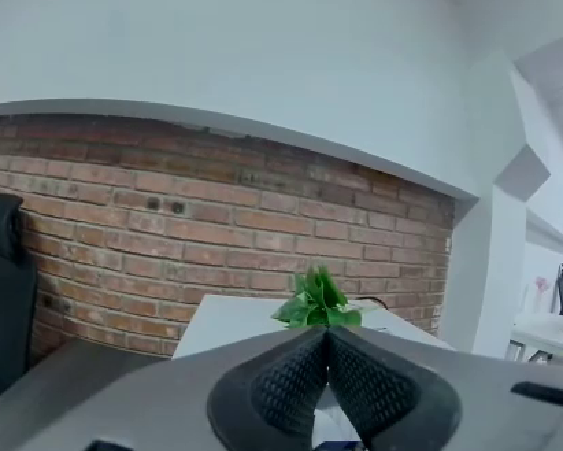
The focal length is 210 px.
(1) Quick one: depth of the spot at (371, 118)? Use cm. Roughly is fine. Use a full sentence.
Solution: Seen from the camera, the spot at (371, 118) lies at a depth of 51 centimetres.
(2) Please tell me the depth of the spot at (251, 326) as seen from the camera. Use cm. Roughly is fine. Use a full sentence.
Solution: The distance from the camera to the spot at (251, 326) is 33 centimetres.
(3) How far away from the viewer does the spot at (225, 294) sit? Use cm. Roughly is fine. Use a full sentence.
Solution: By my estimate, the spot at (225, 294) is 57 centimetres from the camera.
